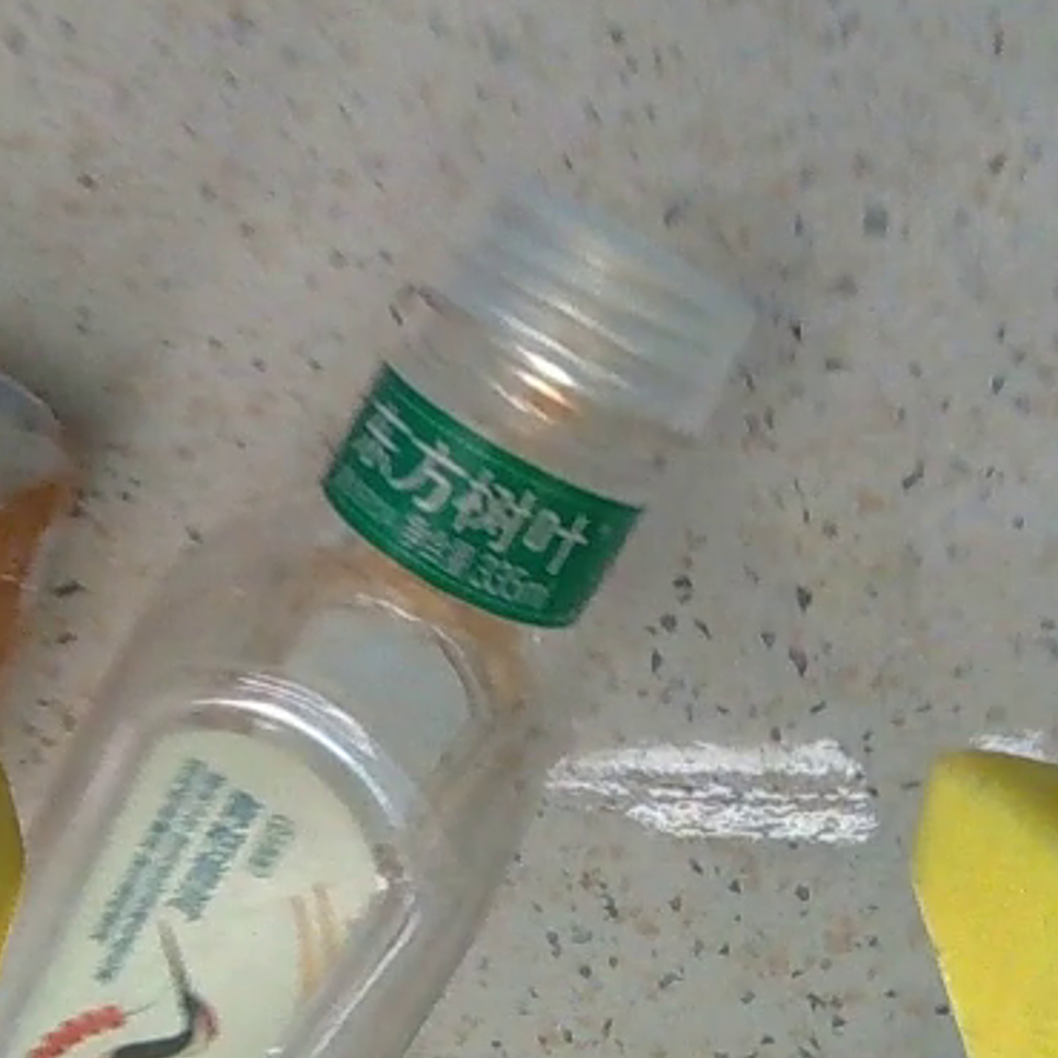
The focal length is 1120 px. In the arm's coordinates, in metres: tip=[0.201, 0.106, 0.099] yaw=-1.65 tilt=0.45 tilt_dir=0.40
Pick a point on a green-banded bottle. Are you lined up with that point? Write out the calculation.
Green-banded bottle: pixel (444, 561)
Spot straight below the gripper: (543, 654)
Gap right in the image ≈ -0.011 m
Gap up in the image ≈ 0.012 m
Image right, in the arm's axes = (cos(yaw), sin(yaw)) = (cos(-1.65), sin(-1.65)) = (-0.079, -0.997)
Image up, in the arm's axes = (-sin(yaw), cos(yaw)) = (0.997, -0.079)
Move = gap right × image right + gap up × image up = -0.011 × (-0.079, -0.997) + 0.012 × (0.997, -0.079) = (0.013, 0.010) m
Target = tip + move = (0.201, 0.106) + (0.013, 0.010) = (0.214, 0.116) m
Length of the move = √(0.013² + 0.010²) = 0.016 m
Lined up (within 0.02 m)? 0.016 < 0.02, so yes
